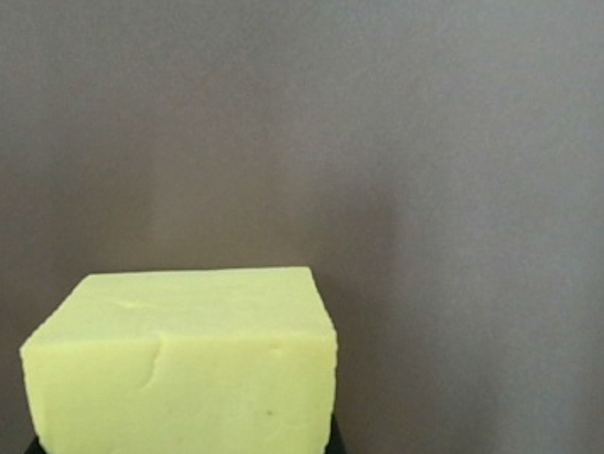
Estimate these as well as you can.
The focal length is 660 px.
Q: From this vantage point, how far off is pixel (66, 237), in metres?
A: 0.180 m
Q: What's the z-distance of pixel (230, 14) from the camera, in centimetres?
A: 17.2 cm
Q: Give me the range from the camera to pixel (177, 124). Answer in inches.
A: 6.9 in
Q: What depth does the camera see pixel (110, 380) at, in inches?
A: 4.8 in
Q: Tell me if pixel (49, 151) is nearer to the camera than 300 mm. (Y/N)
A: Y
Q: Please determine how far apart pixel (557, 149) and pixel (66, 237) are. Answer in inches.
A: 5.4 in
